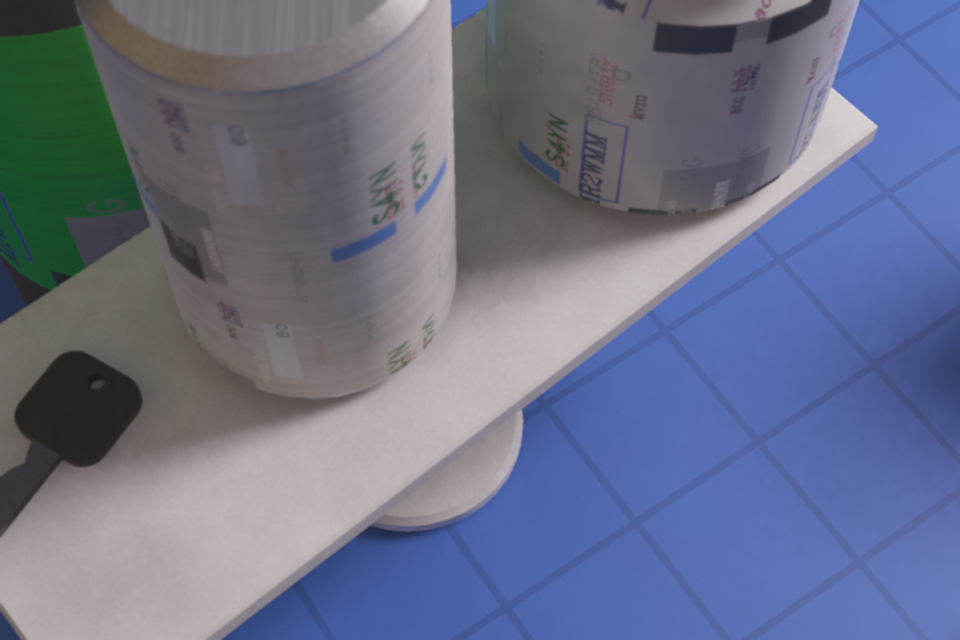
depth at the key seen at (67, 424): 35cm
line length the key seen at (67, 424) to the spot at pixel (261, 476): 5cm
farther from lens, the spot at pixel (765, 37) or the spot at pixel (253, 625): the spot at pixel (253, 625)
